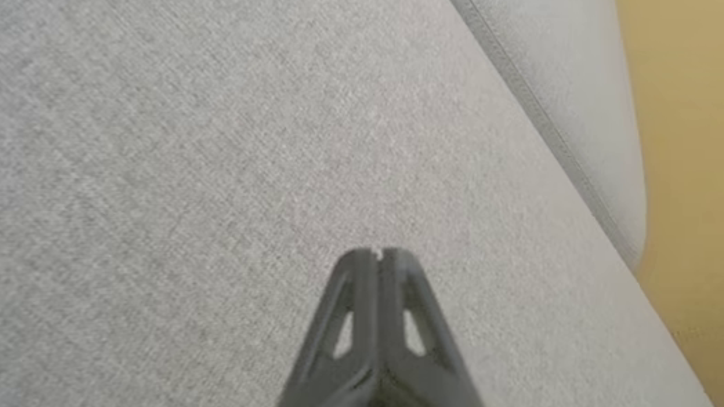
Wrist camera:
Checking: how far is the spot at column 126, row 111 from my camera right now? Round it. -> about 18 centimeters
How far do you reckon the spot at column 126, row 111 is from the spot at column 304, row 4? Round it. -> about 11 centimeters
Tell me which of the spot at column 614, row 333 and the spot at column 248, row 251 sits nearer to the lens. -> the spot at column 248, row 251
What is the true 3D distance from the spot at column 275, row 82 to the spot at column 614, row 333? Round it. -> about 28 centimeters
